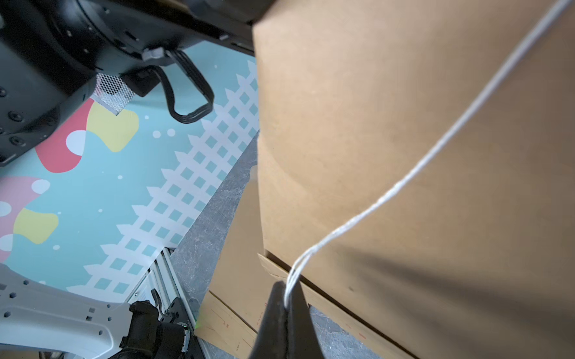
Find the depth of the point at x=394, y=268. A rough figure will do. approximately 11 cm
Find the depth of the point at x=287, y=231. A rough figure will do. approximately 15 cm
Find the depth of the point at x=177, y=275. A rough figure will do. approximately 59 cm
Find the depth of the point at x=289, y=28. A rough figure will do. approximately 7 cm
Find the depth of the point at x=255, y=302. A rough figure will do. approximately 41 cm
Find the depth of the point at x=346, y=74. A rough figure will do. approximately 7 cm
